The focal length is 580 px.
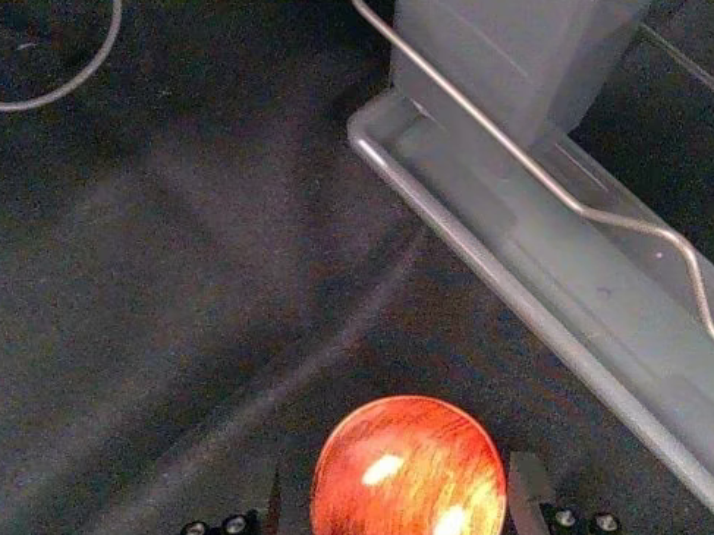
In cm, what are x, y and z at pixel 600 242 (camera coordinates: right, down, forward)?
(9.5, -1.0, 22.5)

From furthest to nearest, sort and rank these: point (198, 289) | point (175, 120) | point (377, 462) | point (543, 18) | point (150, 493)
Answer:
point (175, 120) > point (198, 289) > point (150, 493) > point (377, 462) > point (543, 18)

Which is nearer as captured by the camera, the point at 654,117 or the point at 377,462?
the point at 377,462

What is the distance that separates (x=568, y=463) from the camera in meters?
0.211

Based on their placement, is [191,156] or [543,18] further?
[191,156]

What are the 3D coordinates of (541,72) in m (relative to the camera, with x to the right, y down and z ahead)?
(0.049, -0.052, 0.152)

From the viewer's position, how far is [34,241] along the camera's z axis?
0.779 feet

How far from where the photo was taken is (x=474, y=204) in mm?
231

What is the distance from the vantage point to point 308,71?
0.859 feet

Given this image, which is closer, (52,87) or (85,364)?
(85,364)

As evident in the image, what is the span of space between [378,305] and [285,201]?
59mm

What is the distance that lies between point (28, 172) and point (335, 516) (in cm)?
19.1

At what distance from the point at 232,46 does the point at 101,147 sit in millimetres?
75

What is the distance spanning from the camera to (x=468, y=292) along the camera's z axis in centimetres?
22.9

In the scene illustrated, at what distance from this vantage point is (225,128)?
25.3 centimetres

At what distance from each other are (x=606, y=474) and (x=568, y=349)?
0.047 metres

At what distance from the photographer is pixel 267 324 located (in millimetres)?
227

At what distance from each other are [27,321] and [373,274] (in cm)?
13.9

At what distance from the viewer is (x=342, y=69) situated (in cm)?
26.1

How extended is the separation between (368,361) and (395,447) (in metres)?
0.046

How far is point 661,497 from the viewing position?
207 mm

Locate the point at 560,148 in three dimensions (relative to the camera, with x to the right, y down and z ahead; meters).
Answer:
(0.082, -0.048, 0.232)

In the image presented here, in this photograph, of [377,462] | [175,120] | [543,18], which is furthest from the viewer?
[175,120]
